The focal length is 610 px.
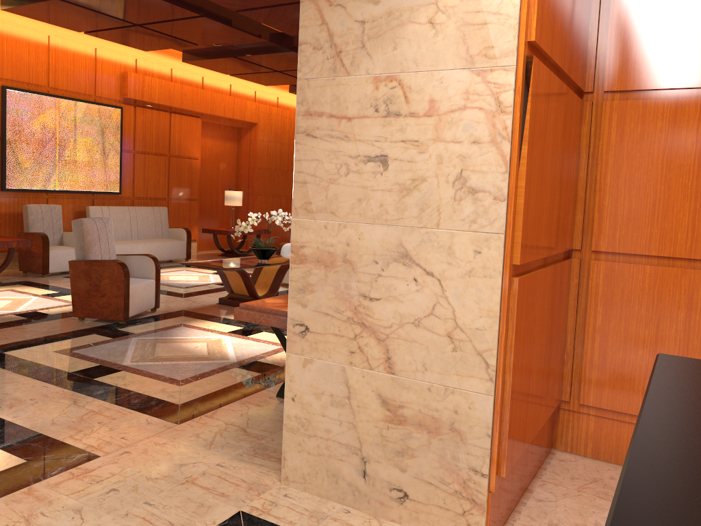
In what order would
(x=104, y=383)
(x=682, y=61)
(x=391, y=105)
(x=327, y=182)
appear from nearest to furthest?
(x=391, y=105), (x=327, y=182), (x=682, y=61), (x=104, y=383)

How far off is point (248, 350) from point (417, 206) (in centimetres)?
304

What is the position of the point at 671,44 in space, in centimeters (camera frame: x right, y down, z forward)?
(152, -92, 287)

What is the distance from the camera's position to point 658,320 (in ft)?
9.68

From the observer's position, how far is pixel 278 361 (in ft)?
15.4

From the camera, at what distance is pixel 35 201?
8954 millimetres

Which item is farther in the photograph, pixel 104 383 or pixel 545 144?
pixel 104 383

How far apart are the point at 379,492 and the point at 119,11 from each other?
6.40 metres

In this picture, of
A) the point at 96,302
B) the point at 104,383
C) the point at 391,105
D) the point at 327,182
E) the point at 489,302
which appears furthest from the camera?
the point at 96,302

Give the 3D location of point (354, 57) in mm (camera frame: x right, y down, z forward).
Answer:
(15, -736, 2462)

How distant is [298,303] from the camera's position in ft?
8.70

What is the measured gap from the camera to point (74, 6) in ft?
22.5

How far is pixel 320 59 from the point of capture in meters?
2.54

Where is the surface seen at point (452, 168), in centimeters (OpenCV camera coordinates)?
(38, -26, 227)

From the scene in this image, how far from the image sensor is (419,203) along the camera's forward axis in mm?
2344

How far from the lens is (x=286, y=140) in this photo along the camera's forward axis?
13.9 m

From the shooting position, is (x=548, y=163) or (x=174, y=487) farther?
(x=174, y=487)

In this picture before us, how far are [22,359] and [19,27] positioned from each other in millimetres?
6093

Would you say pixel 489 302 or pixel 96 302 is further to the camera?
pixel 96 302

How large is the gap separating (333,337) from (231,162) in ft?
36.3

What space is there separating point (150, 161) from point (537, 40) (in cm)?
958

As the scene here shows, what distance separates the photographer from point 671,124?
9.48 feet

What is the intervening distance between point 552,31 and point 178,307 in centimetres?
522
